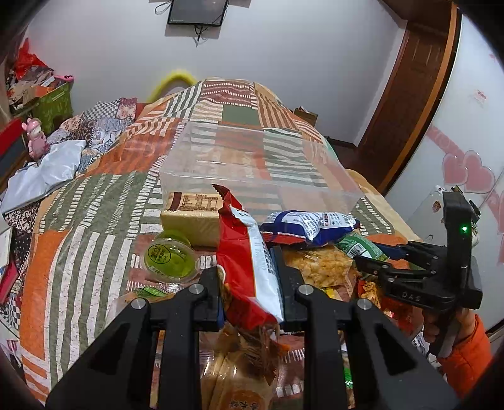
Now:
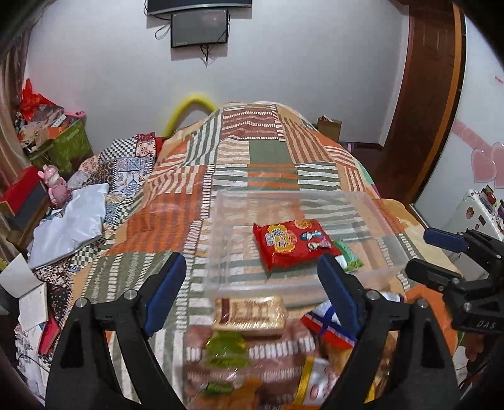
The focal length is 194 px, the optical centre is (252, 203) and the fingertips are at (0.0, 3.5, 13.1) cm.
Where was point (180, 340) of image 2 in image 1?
[127, 247]
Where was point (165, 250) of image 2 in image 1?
[132, 171]
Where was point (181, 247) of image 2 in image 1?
[147, 169]
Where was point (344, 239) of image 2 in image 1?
[300, 184]
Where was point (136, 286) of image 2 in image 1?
[97, 198]
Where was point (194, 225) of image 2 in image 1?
[161, 157]
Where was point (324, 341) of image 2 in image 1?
[274, 243]
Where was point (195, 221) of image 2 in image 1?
[163, 155]
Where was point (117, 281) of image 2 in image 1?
[80, 198]
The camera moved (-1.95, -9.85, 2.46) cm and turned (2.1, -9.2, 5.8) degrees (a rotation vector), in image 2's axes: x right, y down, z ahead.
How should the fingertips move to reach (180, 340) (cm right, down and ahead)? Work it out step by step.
In image 1: (127, 247)
Lens distortion: too large to triangulate
Depth by eye ≈ 18.4 cm
Right of the camera ≈ -9.0 cm
Down from the camera ≈ 17.0 cm
From the fingertips = (right, down, depth) - fingertips = (-9.0, 17.0, 18.4) - (0.0, 3.5, 13.1) = (-9.0, 13.5, 5.3) cm
Between the fingers? no
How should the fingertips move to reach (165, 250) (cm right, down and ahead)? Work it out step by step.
In image 1: (132, 171)
Lens distortion: too large to triangulate
Depth by eye ≈ 28.0 cm
Right of the camera ≈ -13.9 cm
Down from the camera ≈ 7.4 cm
From the fingertips = (right, down, depth) - fingertips = (-13.9, 7.4, 28.0) - (0.0, 3.5, 13.1) = (-13.9, 3.9, 14.9) cm
Between the fingers? no
